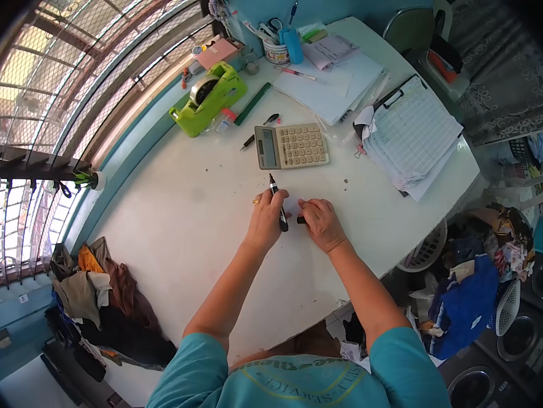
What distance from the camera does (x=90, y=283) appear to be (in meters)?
0.503

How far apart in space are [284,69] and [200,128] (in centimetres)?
28.0

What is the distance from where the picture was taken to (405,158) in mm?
462

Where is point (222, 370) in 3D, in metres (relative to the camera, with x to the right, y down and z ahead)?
(-0.081, 0.266, 0.250)

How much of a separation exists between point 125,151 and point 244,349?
700 millimetres

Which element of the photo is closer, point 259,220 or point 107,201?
point 259,220

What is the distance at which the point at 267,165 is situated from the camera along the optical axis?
0.479 meters

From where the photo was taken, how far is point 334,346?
2.095 ft

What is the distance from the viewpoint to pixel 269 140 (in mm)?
491

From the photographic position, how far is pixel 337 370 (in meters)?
0.240

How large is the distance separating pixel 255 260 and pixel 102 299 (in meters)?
0.670

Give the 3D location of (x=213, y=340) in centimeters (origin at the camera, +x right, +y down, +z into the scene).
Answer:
(-10.4, 24.0, 30.3)

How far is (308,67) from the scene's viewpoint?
476mm

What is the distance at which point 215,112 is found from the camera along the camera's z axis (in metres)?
0.485

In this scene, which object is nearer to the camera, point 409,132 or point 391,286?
point 409,132

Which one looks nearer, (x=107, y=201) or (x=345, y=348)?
(x=107, y=201)

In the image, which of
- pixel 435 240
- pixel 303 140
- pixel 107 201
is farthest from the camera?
pixel 435 240

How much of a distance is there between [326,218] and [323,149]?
0.171m

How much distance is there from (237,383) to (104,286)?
2.139 feet

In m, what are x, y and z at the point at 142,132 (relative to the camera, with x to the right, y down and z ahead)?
(-0.359, -0.207, 0.478)

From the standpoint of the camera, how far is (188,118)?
0.455 m

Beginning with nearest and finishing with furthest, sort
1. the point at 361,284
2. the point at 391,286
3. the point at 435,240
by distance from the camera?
the point at 361,284 → the point at 435,240 → the point at 391,286

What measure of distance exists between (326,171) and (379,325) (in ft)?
1.193
